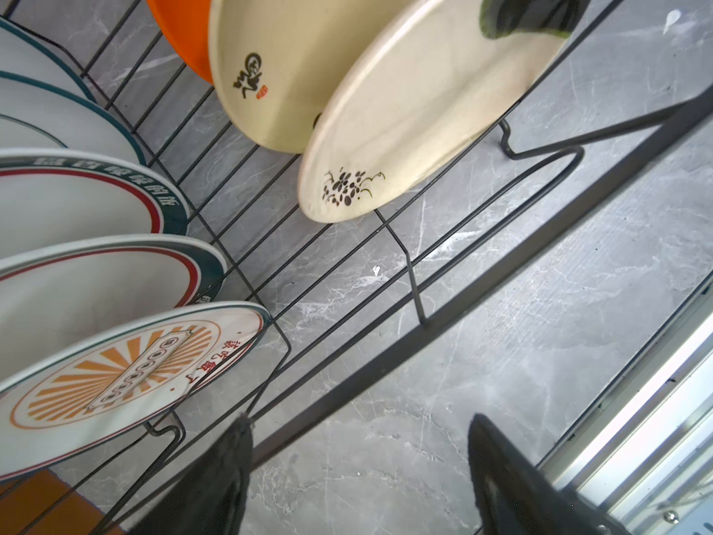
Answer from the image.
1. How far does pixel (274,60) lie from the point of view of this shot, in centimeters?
13.6 centimeters
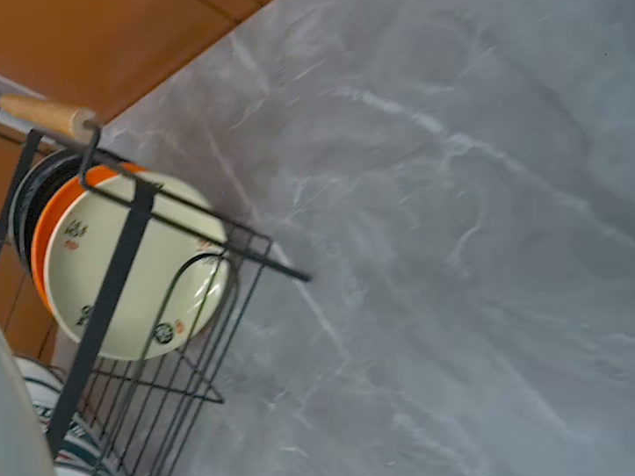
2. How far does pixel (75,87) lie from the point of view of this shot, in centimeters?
78.3 centimeters
